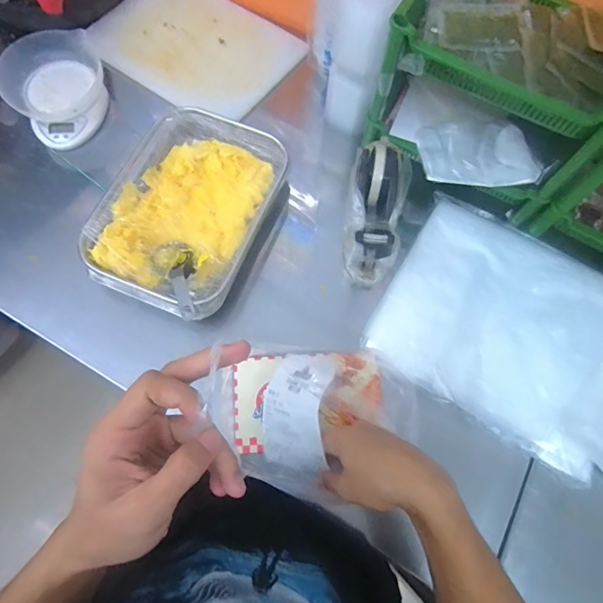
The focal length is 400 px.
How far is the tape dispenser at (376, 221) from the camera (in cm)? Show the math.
Edge pixels: (387, 138), (361, 286)
Physical size ≈ 21.6 cm
Size in pixels = sqrt((387 - 361)^2 + (286 - 138)^2) = 150 px
Distance = focal length * physical size / size in pixels = 400 * 21.6 / 150 = 57.6 cm
